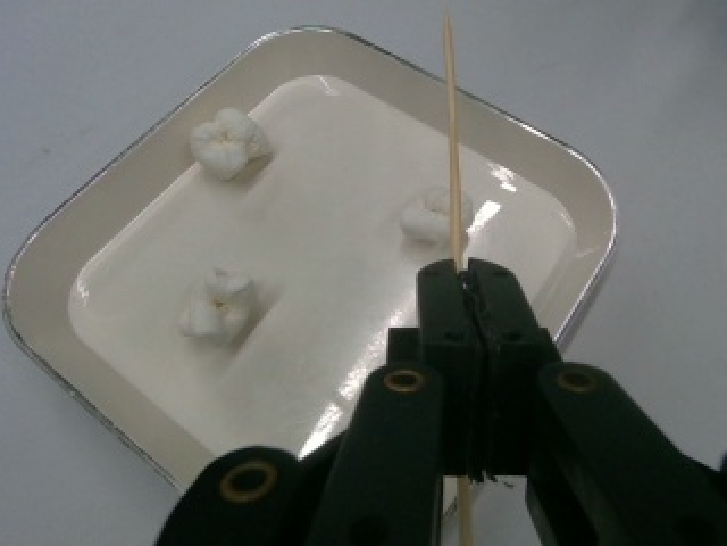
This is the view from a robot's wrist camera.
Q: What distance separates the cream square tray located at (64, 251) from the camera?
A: I'd estimate 16.9 cm.
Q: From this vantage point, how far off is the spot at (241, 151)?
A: Approximately 17.5 cm.
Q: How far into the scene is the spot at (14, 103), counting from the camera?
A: Around 21.4 cm.
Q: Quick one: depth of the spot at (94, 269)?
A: Around 17.5 cm.
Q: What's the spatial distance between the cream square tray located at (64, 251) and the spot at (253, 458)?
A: It comes to 13.8 cm.
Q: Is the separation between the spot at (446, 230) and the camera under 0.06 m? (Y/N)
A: N
